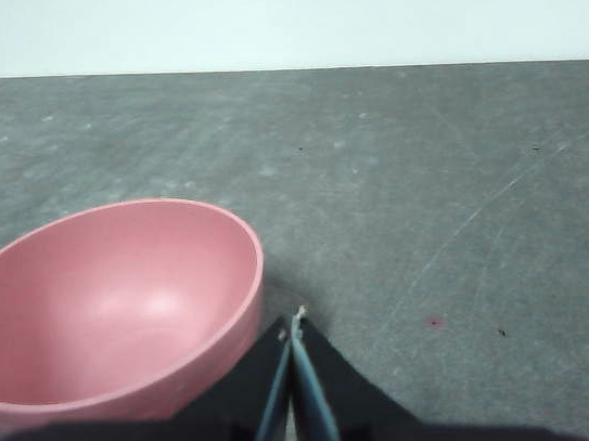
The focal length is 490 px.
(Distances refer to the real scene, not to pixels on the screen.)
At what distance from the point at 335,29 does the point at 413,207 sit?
43.1 cm

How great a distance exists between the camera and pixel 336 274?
337 millimetres

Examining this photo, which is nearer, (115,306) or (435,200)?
(115,306)

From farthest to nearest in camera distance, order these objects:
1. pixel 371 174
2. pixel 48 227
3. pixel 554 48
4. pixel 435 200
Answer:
pixel 554 48 > pixel 371 174 > pixel 435 200 > pixel 48 227

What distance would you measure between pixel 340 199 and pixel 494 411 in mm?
221

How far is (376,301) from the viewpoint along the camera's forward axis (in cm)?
31.0

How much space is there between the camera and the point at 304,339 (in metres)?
0.112

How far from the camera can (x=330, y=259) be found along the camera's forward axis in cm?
35.2

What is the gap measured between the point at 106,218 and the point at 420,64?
0.577 m

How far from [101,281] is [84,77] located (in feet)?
2.142

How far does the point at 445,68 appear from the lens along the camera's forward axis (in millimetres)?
702

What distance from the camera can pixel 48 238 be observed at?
0.911 ft

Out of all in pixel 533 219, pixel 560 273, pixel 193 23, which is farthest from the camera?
pixel 193 23

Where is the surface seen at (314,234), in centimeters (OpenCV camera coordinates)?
(1.5, 1.1, 38.1)

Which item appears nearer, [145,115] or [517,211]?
[517,211]

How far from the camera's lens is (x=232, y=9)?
74.5cm

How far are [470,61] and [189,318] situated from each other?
0.604 metres

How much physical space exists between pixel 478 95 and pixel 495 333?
398mm

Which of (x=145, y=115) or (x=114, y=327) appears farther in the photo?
(x=145, y=115)

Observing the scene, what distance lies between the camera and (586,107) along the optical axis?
21.18 inches

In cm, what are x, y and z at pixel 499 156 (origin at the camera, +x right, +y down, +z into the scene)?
(19.1, -5.9, 45.9)

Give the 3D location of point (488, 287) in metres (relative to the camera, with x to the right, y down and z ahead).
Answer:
(0.124, 0.043, 0.312)

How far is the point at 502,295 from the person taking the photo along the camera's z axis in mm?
305
